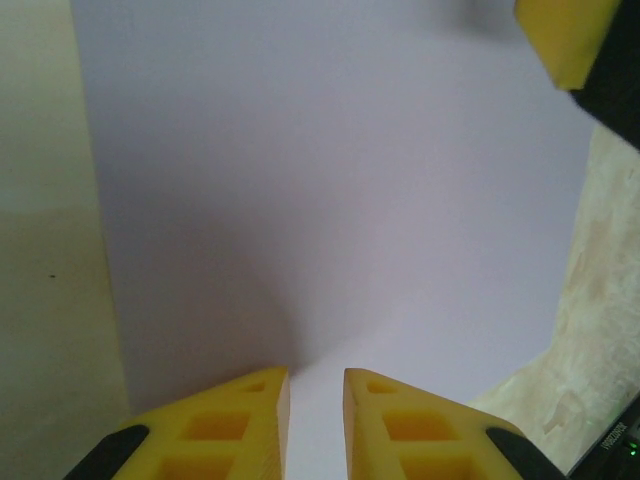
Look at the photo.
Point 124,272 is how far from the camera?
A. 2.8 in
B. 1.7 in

A. 2.8 in

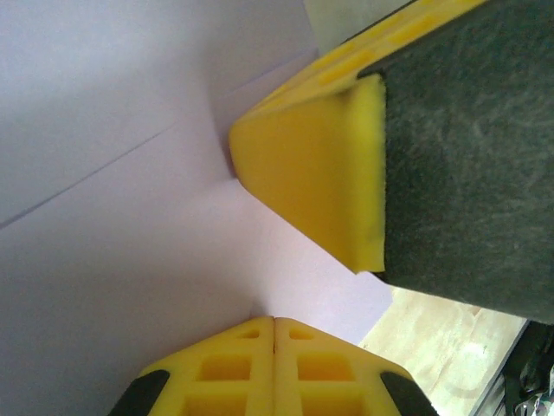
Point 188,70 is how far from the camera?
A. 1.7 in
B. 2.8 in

B. 2.8 in

